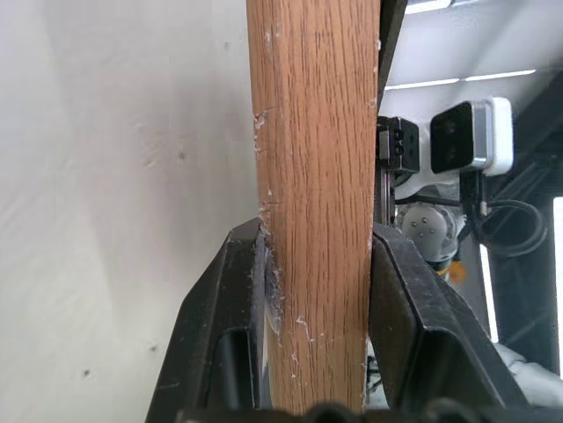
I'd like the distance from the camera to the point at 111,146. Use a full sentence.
Measured from the camera, the point at 111,146 is 0.126 m away.
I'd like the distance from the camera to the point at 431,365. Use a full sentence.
Measured from the camera, the point at 431,365 is 0.061 m away.
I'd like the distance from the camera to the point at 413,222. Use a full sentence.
Measured from the camera, the point at 413,222 is 0.301 m away.
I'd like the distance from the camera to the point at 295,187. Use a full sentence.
Measured from the camera, the point at 295,187 is 0.077 m away.
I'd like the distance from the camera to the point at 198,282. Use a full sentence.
Measured from the camera, the point at 198,282 is 0.071 m away.
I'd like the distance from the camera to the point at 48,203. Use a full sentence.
Measured from the camera, the point at 48,203 is 0.103 m away.
